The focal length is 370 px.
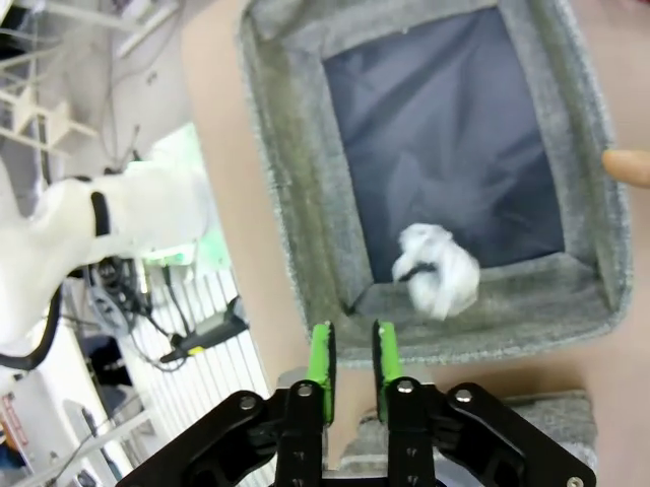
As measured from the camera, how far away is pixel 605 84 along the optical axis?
0.210 meters

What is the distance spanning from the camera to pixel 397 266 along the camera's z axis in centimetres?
30.1

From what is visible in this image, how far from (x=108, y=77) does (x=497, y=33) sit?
6.989 feet

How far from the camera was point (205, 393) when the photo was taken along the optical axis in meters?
0.655

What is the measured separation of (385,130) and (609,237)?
0.190 m

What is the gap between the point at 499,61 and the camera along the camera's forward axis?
240 mm

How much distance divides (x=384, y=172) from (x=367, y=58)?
10.1cm

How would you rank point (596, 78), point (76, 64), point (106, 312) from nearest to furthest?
point (596, 78), point (106, 312), point (76, 64)

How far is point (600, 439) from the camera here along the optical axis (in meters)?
0.247

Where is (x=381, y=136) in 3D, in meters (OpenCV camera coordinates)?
(0.049, -0.094, 0.294)

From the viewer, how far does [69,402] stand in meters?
0.759

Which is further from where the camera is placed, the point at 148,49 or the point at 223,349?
the point at 148,49

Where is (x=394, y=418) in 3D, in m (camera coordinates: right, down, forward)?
(0.019, 0.044, 0.091)

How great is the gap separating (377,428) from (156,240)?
38.6 cm

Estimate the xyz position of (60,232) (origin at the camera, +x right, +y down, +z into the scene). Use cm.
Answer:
(-30.1, -2.2, 35.7)

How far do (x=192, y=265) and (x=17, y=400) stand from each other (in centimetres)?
78.4

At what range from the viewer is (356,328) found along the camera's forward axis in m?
0.302

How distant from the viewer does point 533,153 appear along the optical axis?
9.57 inches

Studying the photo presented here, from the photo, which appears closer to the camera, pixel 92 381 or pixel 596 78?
pixel 596 78

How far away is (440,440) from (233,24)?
0.407m

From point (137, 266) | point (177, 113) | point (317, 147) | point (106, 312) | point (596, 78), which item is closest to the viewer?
point (596, 78)

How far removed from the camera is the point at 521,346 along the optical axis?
0.645 ft

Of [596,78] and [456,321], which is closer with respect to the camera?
[596,78]
